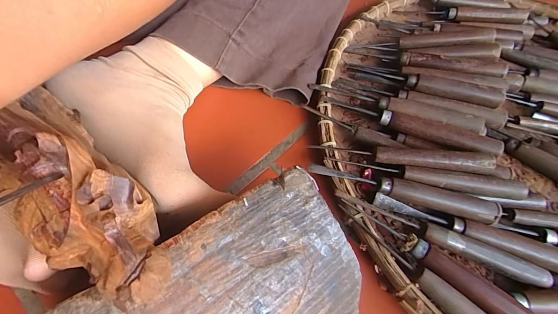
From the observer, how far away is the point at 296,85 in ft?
1.055

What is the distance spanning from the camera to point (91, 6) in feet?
0.464

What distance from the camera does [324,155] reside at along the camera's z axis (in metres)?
0.285

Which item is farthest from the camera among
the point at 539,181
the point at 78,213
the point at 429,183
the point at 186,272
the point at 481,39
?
the point at 481,39

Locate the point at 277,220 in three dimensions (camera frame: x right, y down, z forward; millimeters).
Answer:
(-1, 43, 193)

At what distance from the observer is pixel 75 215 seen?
0.444 feet

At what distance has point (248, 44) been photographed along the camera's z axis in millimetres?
322

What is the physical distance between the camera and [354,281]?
0.689 ft

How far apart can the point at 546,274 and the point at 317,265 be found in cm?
20.4

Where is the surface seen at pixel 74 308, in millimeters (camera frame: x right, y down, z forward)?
(-106, 79, 149)

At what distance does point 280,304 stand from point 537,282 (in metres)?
0.221

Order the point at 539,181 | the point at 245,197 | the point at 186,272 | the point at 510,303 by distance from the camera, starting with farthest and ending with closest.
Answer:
1. the point at 539,181
2. the point at 510,303
3. the point at 245,197
4. the point at 186,272

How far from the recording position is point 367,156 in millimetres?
293

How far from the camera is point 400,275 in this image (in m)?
0.226

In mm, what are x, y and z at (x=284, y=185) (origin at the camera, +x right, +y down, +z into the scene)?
(4, 20, 202)

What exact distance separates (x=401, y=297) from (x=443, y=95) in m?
0.226

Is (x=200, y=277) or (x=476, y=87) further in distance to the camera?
(x=476, y=87)

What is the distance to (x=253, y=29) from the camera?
12.37 inches

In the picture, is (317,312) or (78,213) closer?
(78,213)

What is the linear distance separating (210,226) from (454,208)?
8.43 inches

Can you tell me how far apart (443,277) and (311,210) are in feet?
0.393

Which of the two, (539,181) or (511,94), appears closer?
(539,181)

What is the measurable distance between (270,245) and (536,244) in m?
0.241
